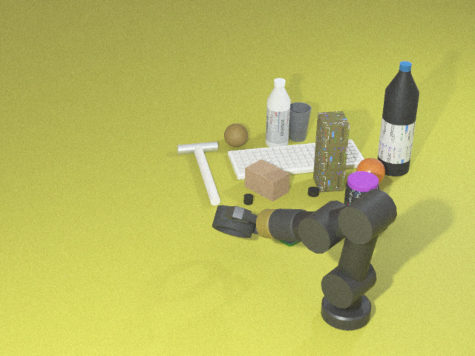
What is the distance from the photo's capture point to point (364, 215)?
5.875ft

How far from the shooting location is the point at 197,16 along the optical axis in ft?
11.127

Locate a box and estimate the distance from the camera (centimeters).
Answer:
[266,179], 235.8 centimeters

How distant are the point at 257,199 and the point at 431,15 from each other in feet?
4.615

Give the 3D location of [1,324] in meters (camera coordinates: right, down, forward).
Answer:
(-0.497, 0.309, 1.963)

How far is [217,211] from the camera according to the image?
6.964ft

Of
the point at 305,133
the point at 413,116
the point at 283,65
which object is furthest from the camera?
the point at 283,65

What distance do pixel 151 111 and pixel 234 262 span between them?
77.0cm

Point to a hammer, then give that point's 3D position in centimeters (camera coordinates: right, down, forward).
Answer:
(203,165), at (-9.0, -3.2, 246.9)

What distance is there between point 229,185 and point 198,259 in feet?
1.066

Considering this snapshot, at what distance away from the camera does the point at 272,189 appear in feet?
7.728

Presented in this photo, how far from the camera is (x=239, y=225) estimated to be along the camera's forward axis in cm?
208.7

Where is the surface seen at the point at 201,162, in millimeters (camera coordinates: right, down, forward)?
(-96, -41, 2484)

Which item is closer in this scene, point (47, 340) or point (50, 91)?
point (47, 340)

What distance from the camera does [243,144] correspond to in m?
2.589

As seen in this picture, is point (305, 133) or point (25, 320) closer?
point (25, 320)

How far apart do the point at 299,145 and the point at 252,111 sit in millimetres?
260

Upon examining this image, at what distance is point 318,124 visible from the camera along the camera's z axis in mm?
2365

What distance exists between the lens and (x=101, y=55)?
309.4 centimetres
